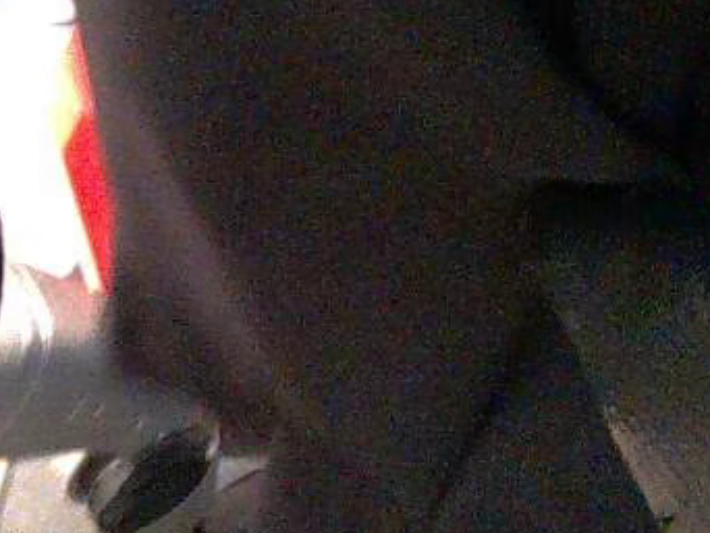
Could you tell me how far apart the spot at (260, 42) and the spot at (530, 289) really are, in centimetres?
Answer:
4.1 cm
Depth estimate for the spot at (333, 169), please. In centimetres, please.
Answer:
9.0 cm
what is distance of the spot at (324, 415) to the camera
In centimetres, please.
Answer:
12.4 cm
How far apart are the spot at (511, 65) and the spot at (324, 415) in real space, point to point, in centimetres?
Answer:
6.3 cm
Give the depth of the spot at (530, 289) relative to the camera. In centimetres, please.
Answer:
9.6 cm
In the actual world, the spot at (453, 276) is how far from the spot at (333, 169), in centimetres?
Answer:
1.8 cm
